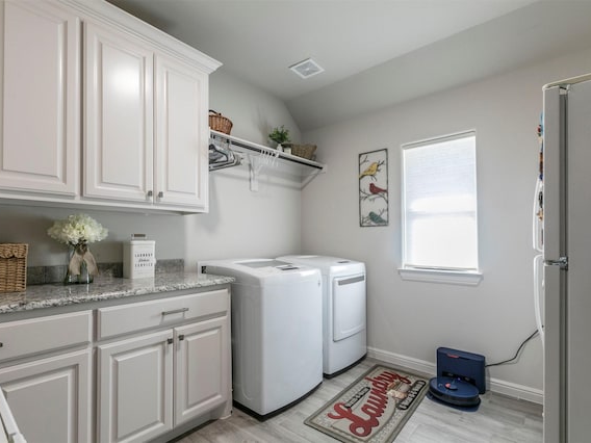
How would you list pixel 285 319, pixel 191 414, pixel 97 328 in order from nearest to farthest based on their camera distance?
pixel 97 328 < pixel 191 414 < pixel 285 319

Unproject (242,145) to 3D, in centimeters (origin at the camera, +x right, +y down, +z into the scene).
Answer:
(-44, -63, 253)

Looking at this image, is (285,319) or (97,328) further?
(285,319)

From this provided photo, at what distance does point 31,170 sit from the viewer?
1398 mm

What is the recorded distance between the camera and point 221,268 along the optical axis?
2210 millimetres

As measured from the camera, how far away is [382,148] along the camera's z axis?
9.92 feet

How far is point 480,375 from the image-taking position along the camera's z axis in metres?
2.38

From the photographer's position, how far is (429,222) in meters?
2.80

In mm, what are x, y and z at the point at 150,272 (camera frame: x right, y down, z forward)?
(-958, 339, 2006)

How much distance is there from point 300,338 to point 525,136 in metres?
2.19

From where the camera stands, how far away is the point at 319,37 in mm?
2264

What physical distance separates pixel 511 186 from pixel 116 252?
2.86m

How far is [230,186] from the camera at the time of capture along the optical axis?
9.13ft

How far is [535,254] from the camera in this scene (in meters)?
2.28

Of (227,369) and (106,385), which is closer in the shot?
(106,385)

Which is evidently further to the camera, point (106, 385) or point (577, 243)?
point (106, 385)

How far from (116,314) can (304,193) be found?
2456 millimetres

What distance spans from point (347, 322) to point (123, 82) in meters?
2.43

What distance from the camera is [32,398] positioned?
3.97 feet

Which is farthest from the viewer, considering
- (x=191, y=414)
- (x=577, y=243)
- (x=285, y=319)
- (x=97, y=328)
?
(x=285, y=319)

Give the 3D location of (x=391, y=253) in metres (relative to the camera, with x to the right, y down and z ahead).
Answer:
(0.90, 0.30, 2.95)

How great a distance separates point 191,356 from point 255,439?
616mm

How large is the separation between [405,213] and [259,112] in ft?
5.58
